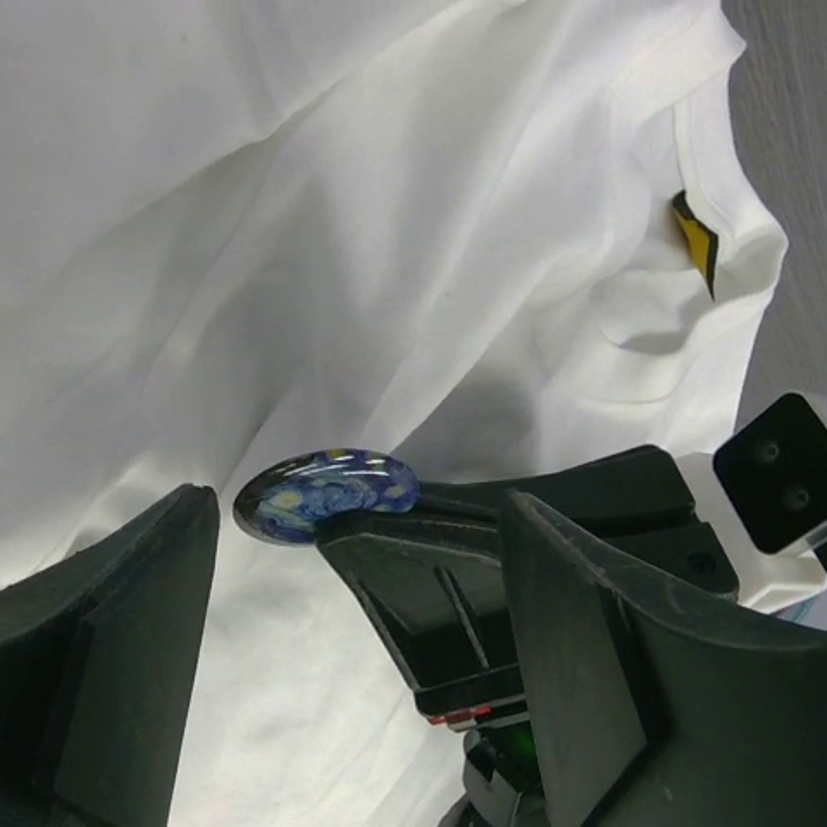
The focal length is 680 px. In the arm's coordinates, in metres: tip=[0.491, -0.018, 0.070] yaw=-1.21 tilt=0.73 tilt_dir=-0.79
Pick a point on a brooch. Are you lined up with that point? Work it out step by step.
Brooch: at (328, 488)
Going straight down, the gripper lands at: (335, 482)
Error right in the picture ≈ -0.002 m
Error up in the picture ≈ 0.000 m
Picture right, in the arm's axes = (cos(yaw), sin(yaw)) = (cos(-1.21), sin(-1.21)) = (0.353, -0.936)
Picture up, in the arm's axes = (-sin(yaw), cos(yaw)) = (0.936, 0.353)
Move = error right × picture right + error up × picture up = -0.002 × (0.353, -0.936) + 0.000 × (0.936, 0.353) = (-0.001, 0.002) m
Target = tip + move = (0.491, -0.018) + (-0.001, 0.002) = (0.490, -0.016) m
Distance to move = √((-0.001)² + 0.002²) = 0.002 m
Lined up (within 0.02 m)? 0.002 < 0.02, so yes
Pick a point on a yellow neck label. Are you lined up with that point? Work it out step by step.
Yellow neck label: at (695, 242)
Going straight down, the gripper lands at: (335, 482)
Error right in the picture ≈ 0.220 m
Error up in the picture ≈ -0.002 m
Picture right, in the arm's axes = (cos(yaw), sin(yaw)) = (cos(-1.21), sin(-1.21)) = (0.353, -0.936)
Picture up, in the arm's axes = (-sin(yaw), cos(yaw)) = (0.936, 0.353)
Move = error right × picture right + error up × picture up = 0.220 × (0.353, -0.936) + (-0.002) × (0.936, 0.353) = (0.076, -0.207) m
Target = tip + move = (0.491, -0.018) + (0.076, -0.207) = (0.567, -0.225) m
Distance to move = √(0.076² + (-0.207)²) = 0.221 m
Lined up (within 0.02 m)? 0.221 ≥ 0.02, so no
